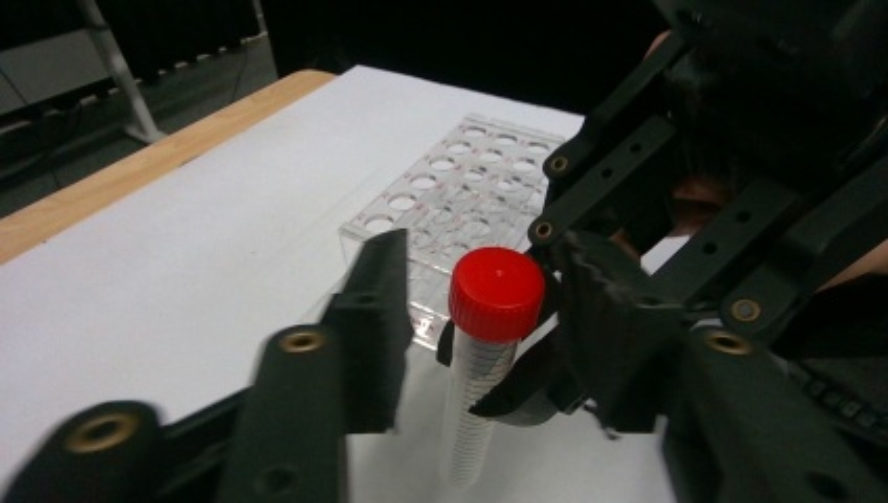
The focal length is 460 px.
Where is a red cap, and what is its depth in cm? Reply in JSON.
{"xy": [497, 283], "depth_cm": 9.8}
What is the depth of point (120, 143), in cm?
161.2
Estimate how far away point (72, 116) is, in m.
1.771
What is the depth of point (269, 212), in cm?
37.3
